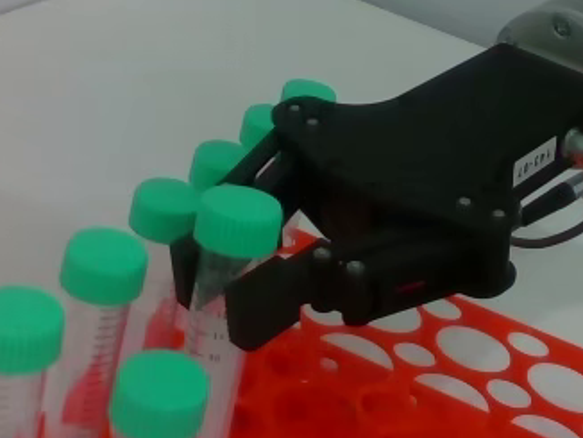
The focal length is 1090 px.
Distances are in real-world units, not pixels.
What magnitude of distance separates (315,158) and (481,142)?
4.8cm

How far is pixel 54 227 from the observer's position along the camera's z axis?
504 mm

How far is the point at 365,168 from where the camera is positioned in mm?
299

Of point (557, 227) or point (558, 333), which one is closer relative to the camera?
point (558, 333)

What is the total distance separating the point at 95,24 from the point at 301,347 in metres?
0.381

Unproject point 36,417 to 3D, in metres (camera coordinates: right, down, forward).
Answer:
(-0.062, 0.048, 0.275)

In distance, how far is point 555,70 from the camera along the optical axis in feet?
1.118

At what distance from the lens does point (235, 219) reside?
0.912ft

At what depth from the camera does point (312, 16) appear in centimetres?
83.3

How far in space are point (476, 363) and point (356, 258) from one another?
0.228 m

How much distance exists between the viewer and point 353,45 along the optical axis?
0.802 m

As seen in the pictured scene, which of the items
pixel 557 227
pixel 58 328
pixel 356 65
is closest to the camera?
pixel 58 328

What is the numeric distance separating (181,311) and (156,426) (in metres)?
0.101

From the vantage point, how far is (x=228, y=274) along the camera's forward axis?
289mm

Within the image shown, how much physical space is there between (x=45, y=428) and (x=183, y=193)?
7.5 centimetres

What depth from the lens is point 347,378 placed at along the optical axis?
1.267 feet

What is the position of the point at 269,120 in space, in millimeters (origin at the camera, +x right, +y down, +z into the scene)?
(-8, -33, 370)

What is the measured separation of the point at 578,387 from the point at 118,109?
29.5 cm

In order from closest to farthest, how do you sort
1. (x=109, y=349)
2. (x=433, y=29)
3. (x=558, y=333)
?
(x=109, y=349) < (x=558, y=333) < (x=433, y=29)

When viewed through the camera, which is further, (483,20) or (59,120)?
(483,20)

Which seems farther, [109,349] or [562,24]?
[562,24]

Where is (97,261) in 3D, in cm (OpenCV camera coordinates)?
(-5.0, 1.1, 28.8)

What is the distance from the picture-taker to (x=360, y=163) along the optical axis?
11.88 inches
